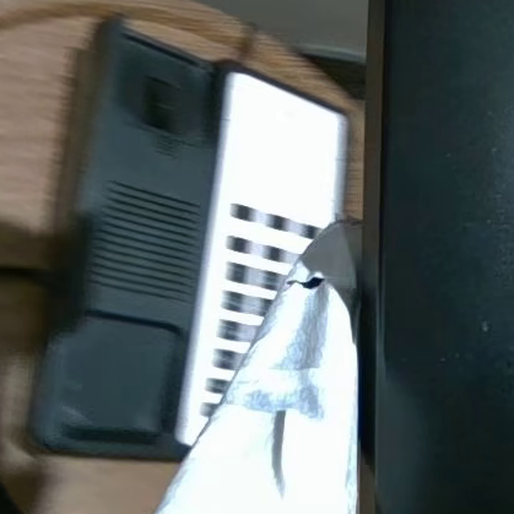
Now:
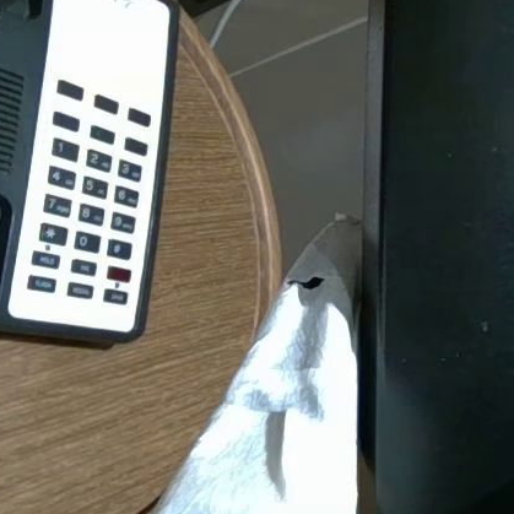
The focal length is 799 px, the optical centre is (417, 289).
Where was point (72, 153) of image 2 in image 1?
[245, 276]
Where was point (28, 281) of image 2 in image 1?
[202, 408]
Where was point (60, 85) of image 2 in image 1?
[234, 208]
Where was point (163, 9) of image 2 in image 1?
[335, 118]
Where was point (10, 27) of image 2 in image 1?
[184, 157]
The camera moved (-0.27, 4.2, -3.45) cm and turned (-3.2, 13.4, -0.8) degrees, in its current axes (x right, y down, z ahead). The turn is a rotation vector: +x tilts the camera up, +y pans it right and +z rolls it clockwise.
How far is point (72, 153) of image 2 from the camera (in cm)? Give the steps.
In image 1: (245, 276)
Lens distortion: small
Corrected for the turn = (245, 276) rotated by (3.2, -13.4, 0.8) degrees = (35, 224)
Parallax in y = 224 - 153 = 71 px
Pixels from centre = 224 - 289 = -65 px
Depth = (focal length · move down - pixels from centre · move ahead) / parallax = (799 · 4.2 - (-65) · (-3.45)) / 71 = (3355.8 - 224.25) / 71 = 3131.55 / 71 = 44.1 cm
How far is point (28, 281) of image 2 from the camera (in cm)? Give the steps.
In image 1: (202, 408)
Lens distortion: small
Corrected for the turn = (202, 408) rotated by (3.2, -13.4, 0.8) degrees = (-15, 367)
Parallax in y = 367 - 281 = 86 px
Pixels from centre = 367 - 289 = 78 px
Depth = (focal length · move down - pixels from centre · move ahead) / parallax = (799 · 4.2 - 78 · (-3.45)) / 86 = (3355.8 - (-269.1)) / 86 = 3624.9 / 86 = 42.1 cm
